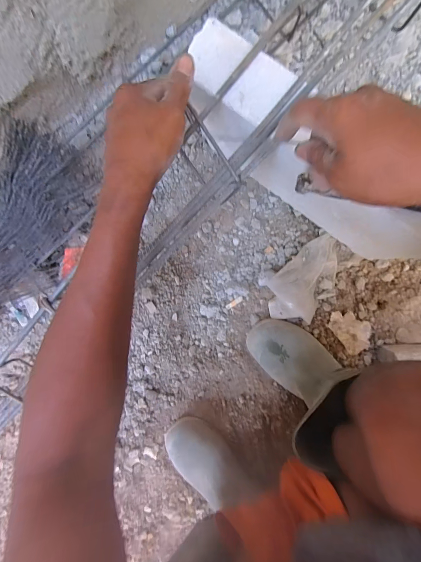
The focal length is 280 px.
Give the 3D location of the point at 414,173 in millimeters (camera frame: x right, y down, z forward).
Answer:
(128, -68, 178)

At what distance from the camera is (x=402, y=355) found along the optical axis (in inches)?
20.24

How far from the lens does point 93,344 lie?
228 mm

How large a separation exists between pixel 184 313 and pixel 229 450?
0.286 m

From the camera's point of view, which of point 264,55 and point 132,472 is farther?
point 132,472

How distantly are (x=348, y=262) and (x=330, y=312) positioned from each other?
0.103 m

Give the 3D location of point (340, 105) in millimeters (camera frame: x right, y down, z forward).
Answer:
(89, -120, 193)

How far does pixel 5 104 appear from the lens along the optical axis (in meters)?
0.401

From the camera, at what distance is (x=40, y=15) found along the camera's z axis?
33.9 centimetres

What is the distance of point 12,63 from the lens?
1.180 ft

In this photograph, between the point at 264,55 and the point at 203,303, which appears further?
the point at 203,303

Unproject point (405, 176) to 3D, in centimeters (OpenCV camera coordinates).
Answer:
(12.5, -6.7, 18.1)

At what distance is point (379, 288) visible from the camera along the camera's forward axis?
0.563m

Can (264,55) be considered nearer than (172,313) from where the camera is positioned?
Yes

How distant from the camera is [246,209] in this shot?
1.760ft

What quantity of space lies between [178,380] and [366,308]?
39.7cm

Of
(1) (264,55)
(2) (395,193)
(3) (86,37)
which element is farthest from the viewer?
(3) (86,37)

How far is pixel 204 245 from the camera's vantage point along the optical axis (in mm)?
548

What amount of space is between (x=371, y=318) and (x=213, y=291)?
311mm

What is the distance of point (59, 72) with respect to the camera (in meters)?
0.430

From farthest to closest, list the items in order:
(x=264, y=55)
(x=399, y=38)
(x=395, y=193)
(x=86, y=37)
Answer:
(x=399, y=38) > (x=86, y=37) > (x=264, y=55) > (x=395, y=193)

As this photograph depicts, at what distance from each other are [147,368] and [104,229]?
38.2cm

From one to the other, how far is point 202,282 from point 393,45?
555 millimetres
